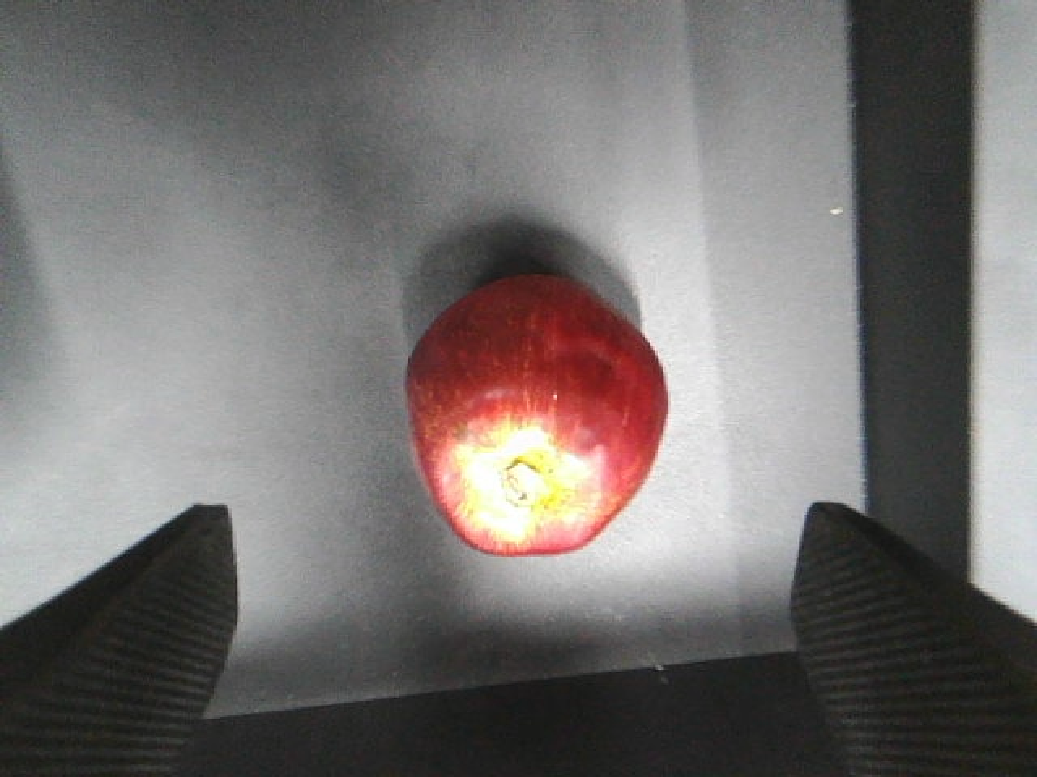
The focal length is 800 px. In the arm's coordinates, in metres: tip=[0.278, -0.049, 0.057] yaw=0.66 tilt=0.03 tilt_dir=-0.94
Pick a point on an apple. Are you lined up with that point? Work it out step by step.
Apple: at (538, 389)
Where the gripper would land: (516, 359)
Error right in the picture ≈ 0.006 m
Error up in the picture ≈ -0.006 m
Picture right, in the arm's axes = (cos(yaw), sin(yaw)) = (cos(0.66), sin(0.66)) = (0.790, 0.613)
Picture up, in the arm's axes = (-sin(yaw), cos(yaw)) = (-0.613, 0.790)
Move = error right × picture right + error up × picture up = 0.006 × (0.790, 0.613) + (-0.006) × (-0.613, 0.790) = (0.008, -0.001) m
Goal = tip + move = (0.278, -0.049) + (0.008, -0.001) = (0.286, -0.050) m
Distance to move = √(0.008² + (-0.001)²) = 0.008 m
Lined up (within 0.02 m)? 0.008 < 0.02, so yes
